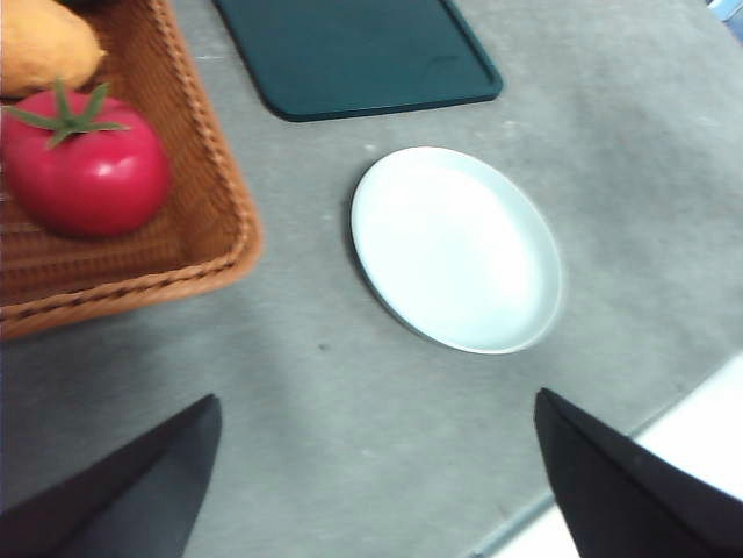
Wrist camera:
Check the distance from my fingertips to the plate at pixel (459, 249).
~32.3 cm

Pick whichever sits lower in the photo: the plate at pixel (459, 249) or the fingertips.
the fingertips

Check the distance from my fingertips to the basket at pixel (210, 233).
~22.6 cm

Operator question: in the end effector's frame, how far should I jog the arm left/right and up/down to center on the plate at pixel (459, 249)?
right 6.4 cm, down 5.8 cm

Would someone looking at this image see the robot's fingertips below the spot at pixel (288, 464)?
no

